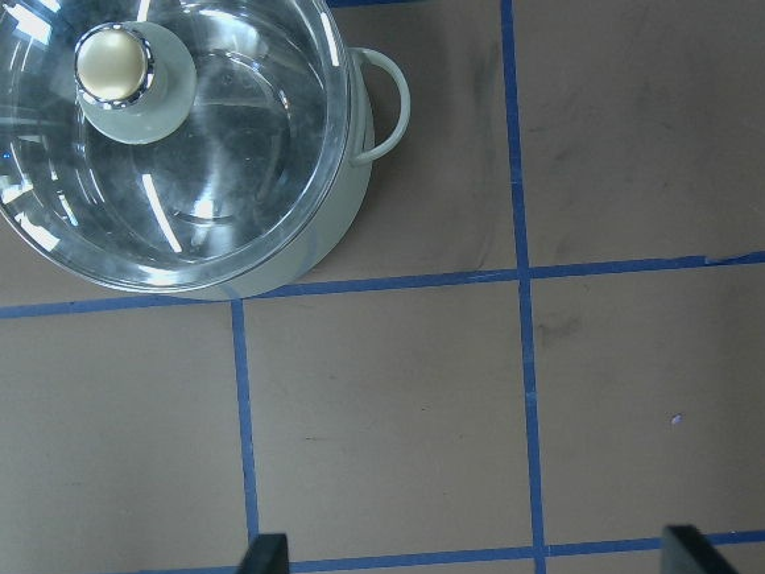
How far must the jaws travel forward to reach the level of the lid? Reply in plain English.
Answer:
I'd say 296 mm.
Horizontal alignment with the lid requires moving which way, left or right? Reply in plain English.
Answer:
Left, as far as I can tell.
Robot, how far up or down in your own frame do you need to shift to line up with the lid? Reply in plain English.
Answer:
Offset is 127 mm up.
